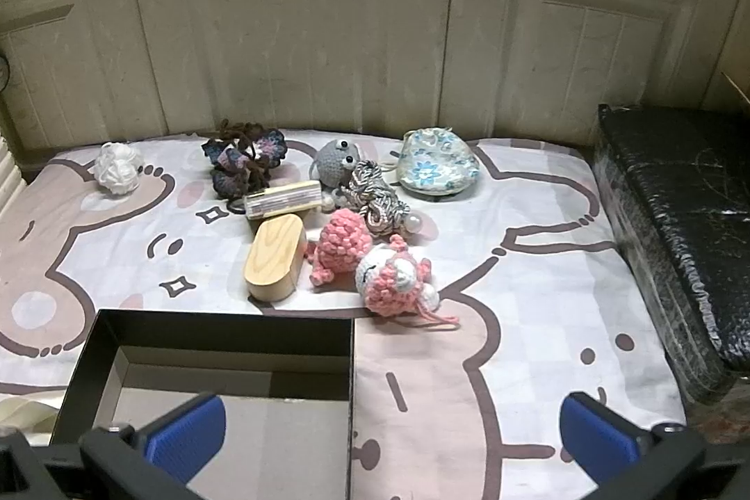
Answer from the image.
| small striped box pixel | (285, 197) |
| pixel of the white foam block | not visible |
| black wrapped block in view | Y |
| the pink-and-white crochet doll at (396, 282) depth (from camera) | 396 mm |
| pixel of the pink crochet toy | (344, 243) |
